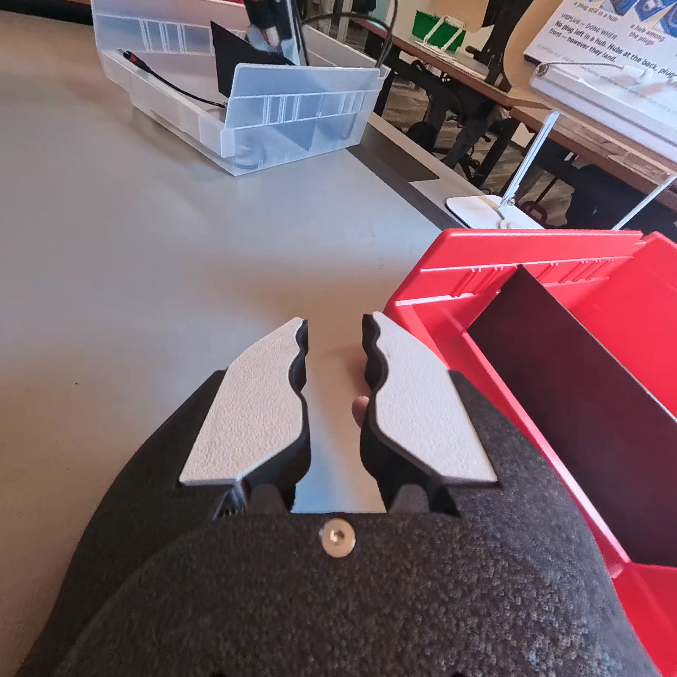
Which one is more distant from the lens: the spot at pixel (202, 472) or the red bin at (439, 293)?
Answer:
The red bin at (439, 293).
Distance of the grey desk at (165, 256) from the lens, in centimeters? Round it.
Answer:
23 cm.
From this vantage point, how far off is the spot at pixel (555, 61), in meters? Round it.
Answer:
0.30 m.
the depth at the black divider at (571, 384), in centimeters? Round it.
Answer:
19 cm.
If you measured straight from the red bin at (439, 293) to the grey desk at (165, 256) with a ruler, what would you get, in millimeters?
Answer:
218 mm.
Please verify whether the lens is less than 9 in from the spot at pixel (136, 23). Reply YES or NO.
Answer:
NO.
